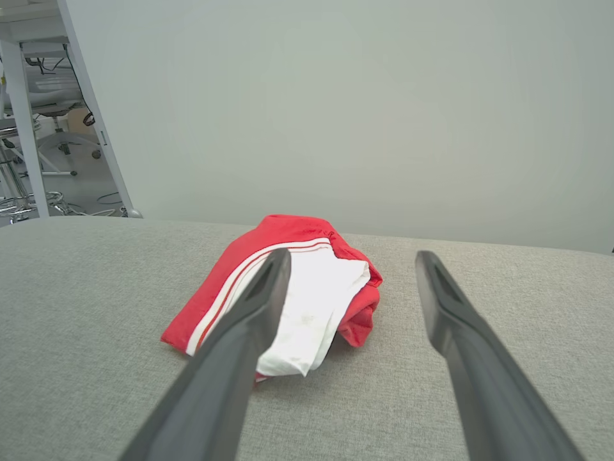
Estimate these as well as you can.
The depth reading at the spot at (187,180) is 79 cm.
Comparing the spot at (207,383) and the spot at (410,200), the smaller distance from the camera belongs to the spot at (207,383).
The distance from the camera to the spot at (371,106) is 56 cm.
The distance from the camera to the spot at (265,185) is 72 cm.
